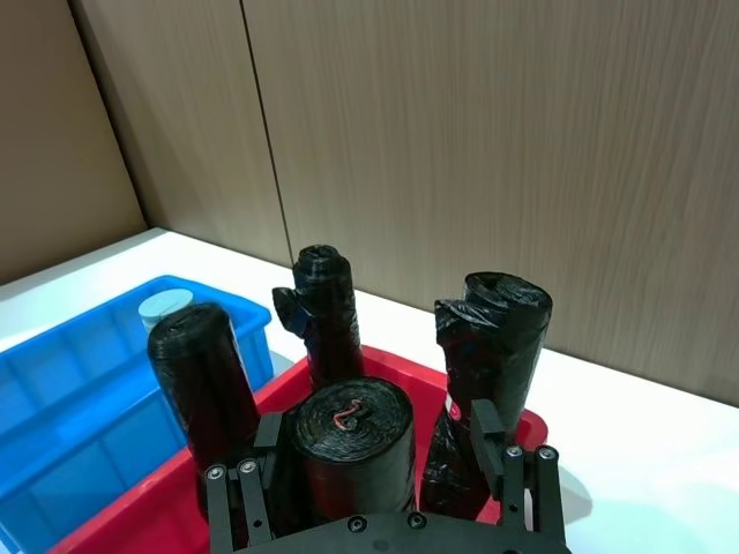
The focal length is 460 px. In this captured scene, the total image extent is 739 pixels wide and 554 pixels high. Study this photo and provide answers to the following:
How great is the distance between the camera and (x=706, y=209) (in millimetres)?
313

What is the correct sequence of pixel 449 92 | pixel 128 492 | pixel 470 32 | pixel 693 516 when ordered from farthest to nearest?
pixel 449 92, pixel 470 32, pixel 693 516, pixel 128 492

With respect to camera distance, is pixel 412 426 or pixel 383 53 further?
pixel 383 53

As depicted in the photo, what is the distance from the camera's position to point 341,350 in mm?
305

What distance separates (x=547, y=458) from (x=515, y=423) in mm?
120

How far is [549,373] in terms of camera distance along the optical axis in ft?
1.372

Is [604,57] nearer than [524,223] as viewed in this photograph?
Yes

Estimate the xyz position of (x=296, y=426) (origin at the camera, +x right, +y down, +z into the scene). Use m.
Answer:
(-0.025, 0.053, 0.161)

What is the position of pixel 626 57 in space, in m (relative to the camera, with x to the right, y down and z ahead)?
(0.175, -0.149, 0.304)

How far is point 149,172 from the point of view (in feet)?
2.625

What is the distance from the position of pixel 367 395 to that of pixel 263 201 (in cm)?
50.3

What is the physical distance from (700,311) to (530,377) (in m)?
0.203

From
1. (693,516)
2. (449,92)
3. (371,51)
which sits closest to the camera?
(693,516)

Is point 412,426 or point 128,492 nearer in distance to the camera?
point 412,426

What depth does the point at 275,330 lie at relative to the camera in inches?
20.72

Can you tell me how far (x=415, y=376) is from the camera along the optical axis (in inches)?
12.54

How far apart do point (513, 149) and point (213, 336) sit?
0.944 ft

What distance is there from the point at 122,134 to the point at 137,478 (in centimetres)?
66.4

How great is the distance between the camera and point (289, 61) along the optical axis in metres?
0.493

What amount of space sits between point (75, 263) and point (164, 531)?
25.64 inches

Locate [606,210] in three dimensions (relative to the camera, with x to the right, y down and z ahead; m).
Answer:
(0.188, -0.053, 0.355)

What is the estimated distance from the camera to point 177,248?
2.526 ft

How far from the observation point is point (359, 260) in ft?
1.843
